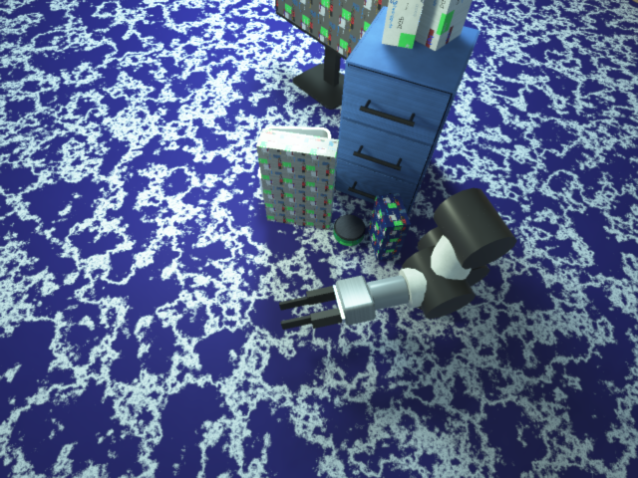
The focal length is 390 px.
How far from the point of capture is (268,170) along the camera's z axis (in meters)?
0.900

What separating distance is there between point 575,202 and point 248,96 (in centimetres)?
110.4

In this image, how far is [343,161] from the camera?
1026 mm

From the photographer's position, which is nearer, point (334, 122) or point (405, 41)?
point (405, 41)

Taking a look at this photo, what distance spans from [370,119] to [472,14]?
4.008 ft

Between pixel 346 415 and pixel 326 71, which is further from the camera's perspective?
pixel 326 71

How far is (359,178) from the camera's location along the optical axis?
1052 millimetres

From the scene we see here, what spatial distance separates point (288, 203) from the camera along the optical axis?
0.993m

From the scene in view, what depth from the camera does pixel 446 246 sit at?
2.480ft

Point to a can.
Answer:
(349, 230)

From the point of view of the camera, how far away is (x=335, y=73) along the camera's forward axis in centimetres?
134.1

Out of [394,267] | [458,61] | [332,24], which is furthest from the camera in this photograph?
[332,24]

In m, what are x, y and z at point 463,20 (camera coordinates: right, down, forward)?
(0.310, -0.471, 0.831)

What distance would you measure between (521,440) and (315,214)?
680 mm

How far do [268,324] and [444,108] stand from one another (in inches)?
24.14

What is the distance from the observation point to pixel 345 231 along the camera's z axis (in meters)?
1.022

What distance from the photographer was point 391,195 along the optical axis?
93.7cm

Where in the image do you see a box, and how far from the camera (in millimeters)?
(298, 177), 902 millimeters

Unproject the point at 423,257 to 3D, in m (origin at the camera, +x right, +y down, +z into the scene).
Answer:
(0.216, 0.038, 0.799)
